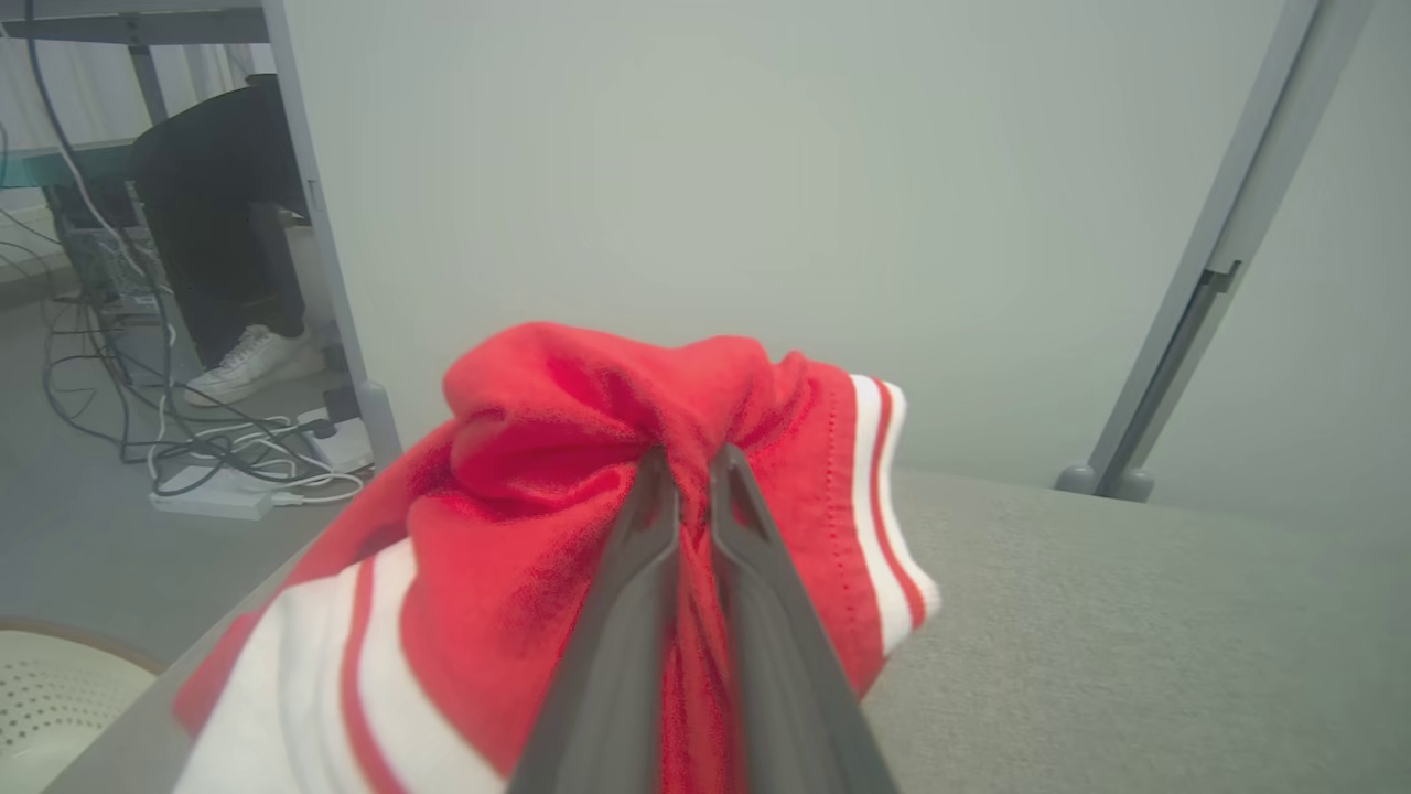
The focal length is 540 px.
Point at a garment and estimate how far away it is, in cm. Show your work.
Pixel: (213, 163)
Opposite edges: (196, 106), (272, 328)
Size in the image = √((272 − 196)² + (328 − 106)²) = 235 px
Actual size ≈ 47.4 cm
Depth = focal length × actual size ÷ size in the image = 540 × 47.4 ÷ 235 = 108.9 cm
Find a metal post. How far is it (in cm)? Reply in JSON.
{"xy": [1241, 213], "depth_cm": 52.3}
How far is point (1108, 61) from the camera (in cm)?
47.9
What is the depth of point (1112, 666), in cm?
25.1
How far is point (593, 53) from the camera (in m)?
0.537
